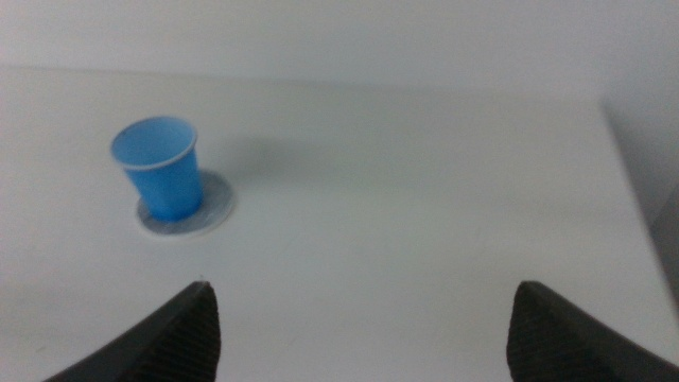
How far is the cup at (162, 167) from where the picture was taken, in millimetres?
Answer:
384 millimeters or so.
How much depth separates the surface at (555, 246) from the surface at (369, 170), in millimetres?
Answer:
The surface at (369, 170) is farther by 80 millimeters.
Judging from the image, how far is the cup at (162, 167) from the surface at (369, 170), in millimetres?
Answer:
It comes to 202 millimeters.
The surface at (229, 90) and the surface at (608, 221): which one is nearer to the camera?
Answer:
The surface at (608, 221) is the nearer one.
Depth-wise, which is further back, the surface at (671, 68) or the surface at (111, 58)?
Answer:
Farther: the surface at (111, 58)
